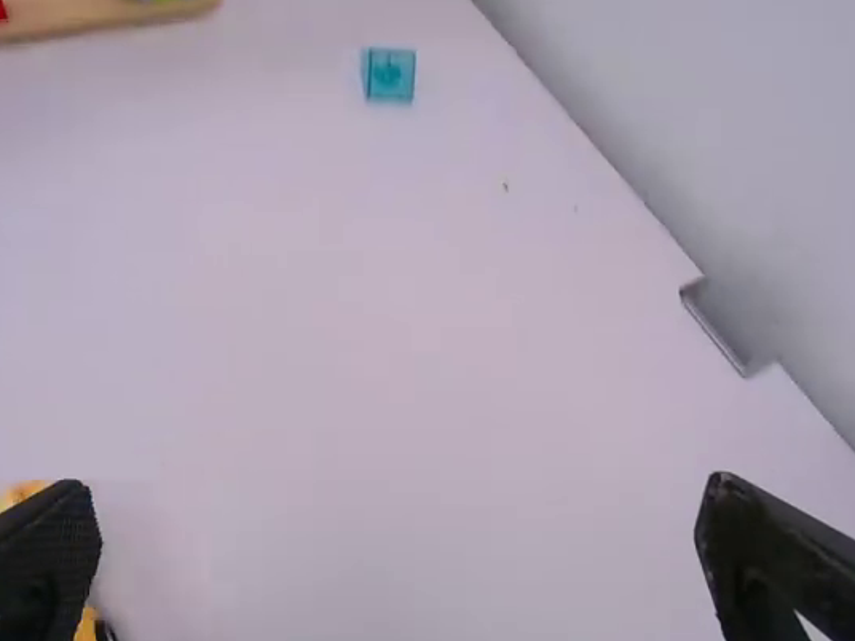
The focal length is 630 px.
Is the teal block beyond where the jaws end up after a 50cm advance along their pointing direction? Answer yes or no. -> No.
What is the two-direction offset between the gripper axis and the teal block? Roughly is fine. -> Needs 1cm left and 2cm up to point at the teal block.
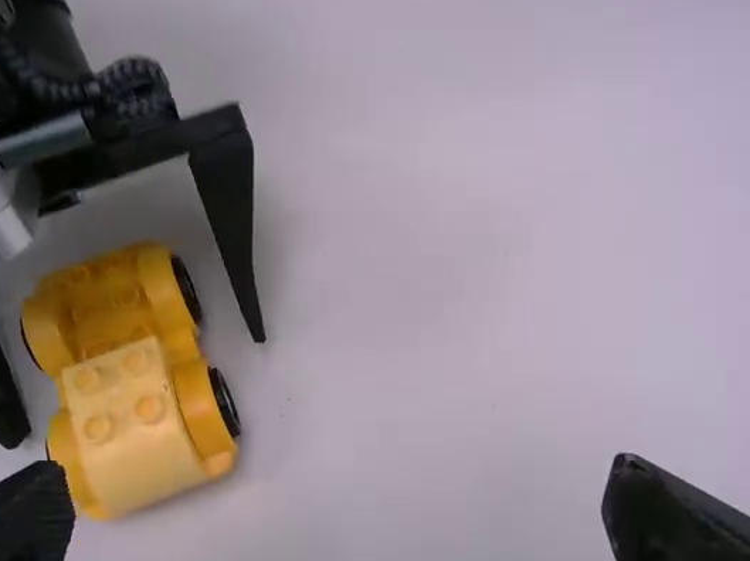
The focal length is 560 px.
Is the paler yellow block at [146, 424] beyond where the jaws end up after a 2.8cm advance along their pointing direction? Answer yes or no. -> Yes.
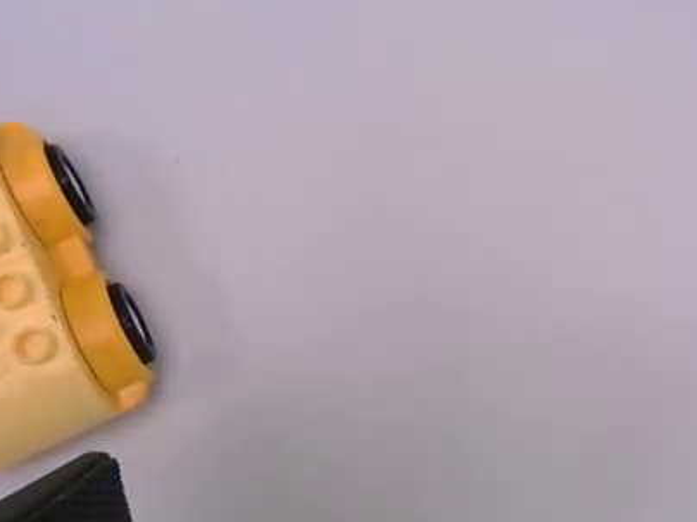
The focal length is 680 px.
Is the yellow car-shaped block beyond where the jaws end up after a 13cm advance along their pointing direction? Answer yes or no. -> No.
